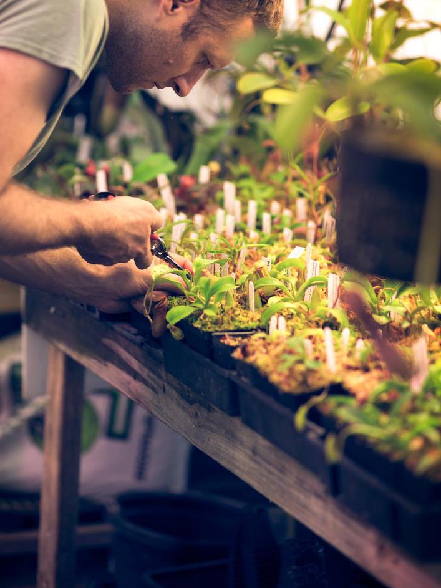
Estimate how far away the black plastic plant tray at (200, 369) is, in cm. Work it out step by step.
Edge pixels: (162, 347), (237, 403)
True size ≈ 14.0 cm
Size in the image = sqrt((237 - 162)^2 + (403 - 347)^2) = 94 px
Focal length ≈ 820 px
Distance = focal length * true size / size in the image = 820 * 14.0 / 94 = 122.1 cm
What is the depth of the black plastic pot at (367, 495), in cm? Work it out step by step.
Edge pixels: (344, 458), (393, 540)
True size ≈ 10.3 cm
Size in the image = sqrt((393 - 344)^2 + (540 - 458)^2) = 96 px
Distance = focal length * true size / size in the image = 820 * 10.3 / 96 = 88.0 cm
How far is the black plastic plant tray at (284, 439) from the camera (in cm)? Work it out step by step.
Edge pixels: (237, 395), (337, 476)
True size ≈ 16.1 cm
Size in the image = sqrt((337 - 237)^2 + (476 - 395)^2) = 129 px
Distance = focal length * true size / size in the image = 820 * 16.1 / 129 = 102.3 cm
